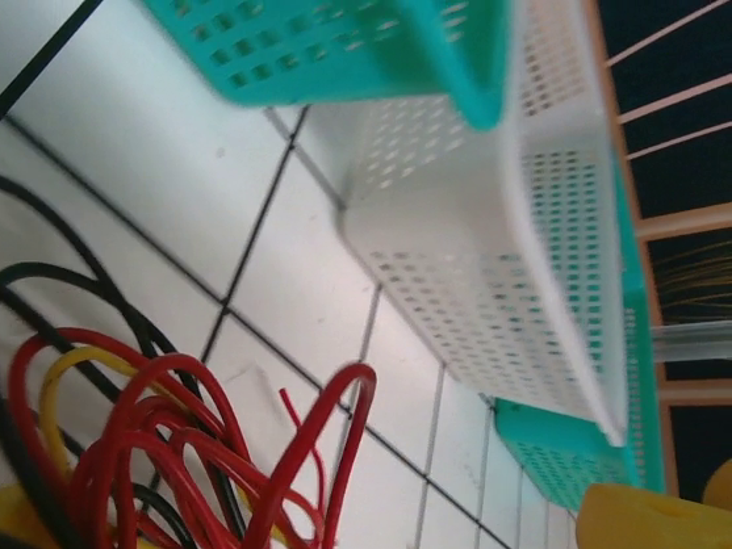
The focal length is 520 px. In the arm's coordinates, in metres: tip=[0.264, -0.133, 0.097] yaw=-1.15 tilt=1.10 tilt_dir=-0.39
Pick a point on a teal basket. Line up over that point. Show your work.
Teal basket: pixel (266, 51)
Going straight down, the gripper lands at: (49, 477)
Gap right in the picture ≈ 0.038 m
Gap up in the picture ≈ 0.142 m
Picture right, in the arm's axes = (cos(yaw), sin(yaw)) = (cos(-1.15), sin(-1.15)) = (0.408, -0.913)
Picture up, in the arm's axes = (-sin(yaw), cos(yaw)) = (0.913, 0.408)
Move = gap right × picture right + gap up × picture up = 0.038 × (0.408, -0.913) + 0.142 × (0.913, 0.408) = (0.145, 0.023) m
New position = tip + move = (0.264, -0.133) + (0.145, 0.023) = (0.409, -0.110) m
Distance to move = √(0.145² + 0.023²) = 0.147 m
Already lined up (within 0.02 m)? 0.147 ≥ 0.02, so no
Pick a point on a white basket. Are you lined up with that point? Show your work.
White basket: pixel (485, 230)
Going straight down, the gripper lands at: (49, 477)
Gap right in the picture ≈ 0.125 m
Gap up in the picture ≈ 0.093 m
Picture right, in the arm's axes = (cos(yaw), sin(yaw)) = (cos(-1.15), sin(-1.15)) = (0.408, -0.913)
Picture up, in the arm's axes = (-sin(yaw), cos(yaw)) = (0.913, 0.408)
Move = gap right × picture right + gap up × picture up = 0.125 × (0.408, -0.913) + 0.093 × (0.913, 0.408) = (0.136, -0.076) m
New position = tip + move = (0.264, -0.133) + (0.136, -0.076) = (0.400, -0.209) m
Distance to move = √(0.136² + (-0.076)²) = 0.156 m
Lined up (within 0.02 m)? 0.156 ≥ 0.02, so no
